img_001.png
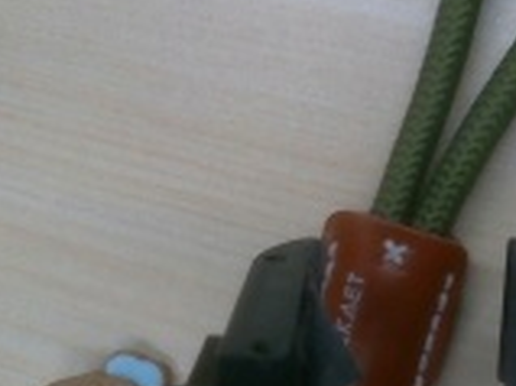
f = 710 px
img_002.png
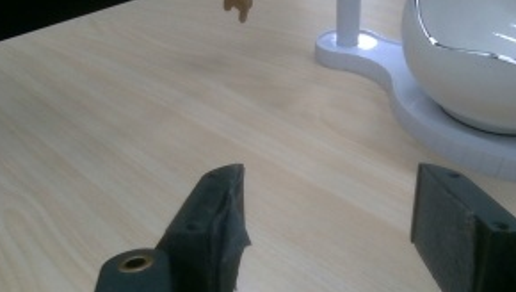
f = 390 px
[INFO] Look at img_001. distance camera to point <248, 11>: 14.0 cm
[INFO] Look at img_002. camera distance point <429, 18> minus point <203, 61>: -13.3 cm
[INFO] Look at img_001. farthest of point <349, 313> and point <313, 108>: point <313, 108>
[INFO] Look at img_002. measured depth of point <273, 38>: 39.8 cm
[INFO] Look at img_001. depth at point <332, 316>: 10.9 cm
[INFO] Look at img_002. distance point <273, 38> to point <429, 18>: 18.8 cm
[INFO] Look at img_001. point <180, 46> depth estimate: 14.4 cm
